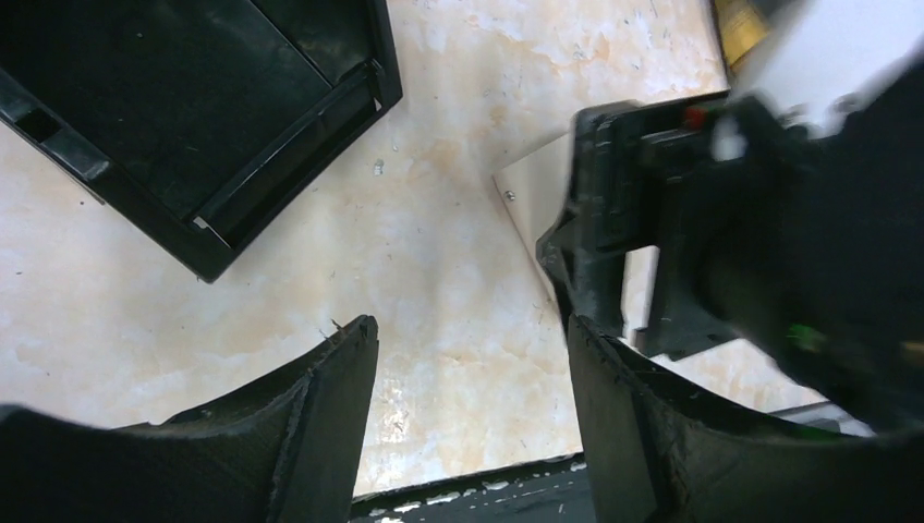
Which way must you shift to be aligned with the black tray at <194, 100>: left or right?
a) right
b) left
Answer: b
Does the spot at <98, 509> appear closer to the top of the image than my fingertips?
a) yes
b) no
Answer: b
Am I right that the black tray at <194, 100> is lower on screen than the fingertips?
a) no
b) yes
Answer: a
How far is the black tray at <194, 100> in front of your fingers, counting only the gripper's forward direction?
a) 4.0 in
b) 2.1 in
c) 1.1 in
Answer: a
